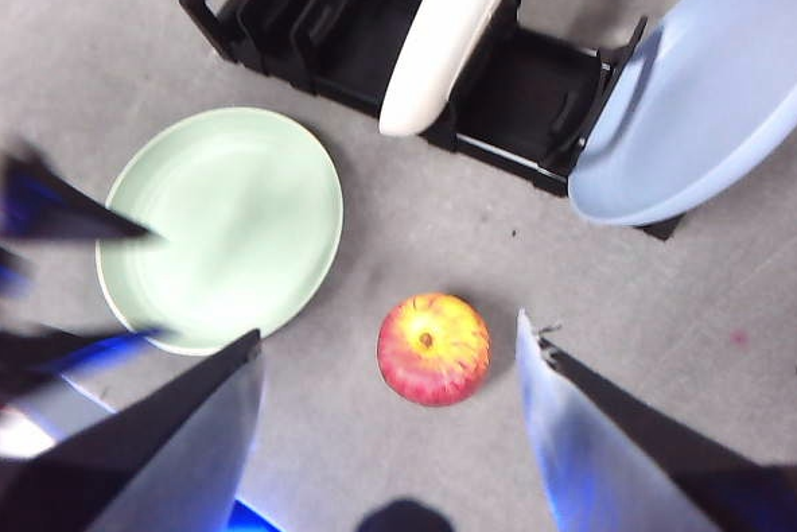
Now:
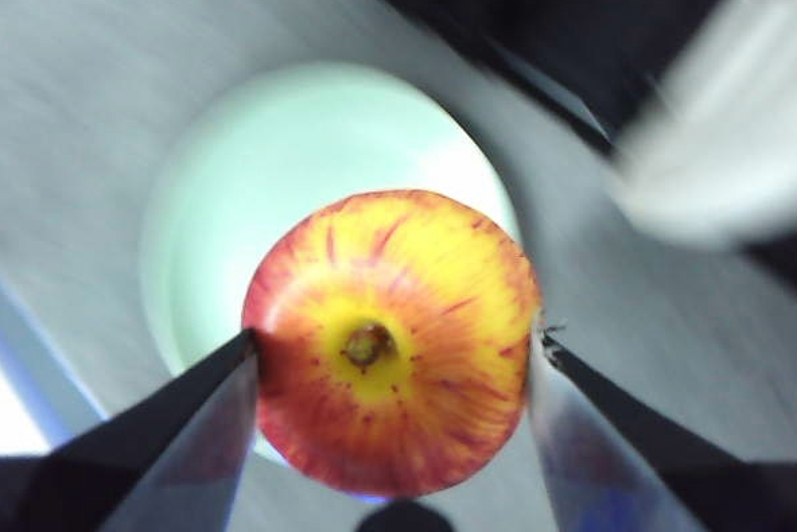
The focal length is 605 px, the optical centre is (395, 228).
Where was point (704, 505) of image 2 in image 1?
on the gripper
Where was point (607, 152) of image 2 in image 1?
hidden
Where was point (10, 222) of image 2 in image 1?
out of view
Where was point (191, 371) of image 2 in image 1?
on the gripper
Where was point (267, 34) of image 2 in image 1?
[169, 105]
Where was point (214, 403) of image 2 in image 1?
on the gripper
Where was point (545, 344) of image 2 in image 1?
on the gripper
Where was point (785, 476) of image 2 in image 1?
on the gripper
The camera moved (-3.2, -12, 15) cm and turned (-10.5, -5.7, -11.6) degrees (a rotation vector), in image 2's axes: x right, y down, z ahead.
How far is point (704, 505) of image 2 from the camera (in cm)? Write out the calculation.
Same point in image 1: it moves with the camera, so can't triangulate
Depth by eye ≈ 7.1 cm
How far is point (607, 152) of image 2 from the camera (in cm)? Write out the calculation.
Same point in image 1: hidden, so can't triangulate
Depth by eye ≈ 31.2 cm
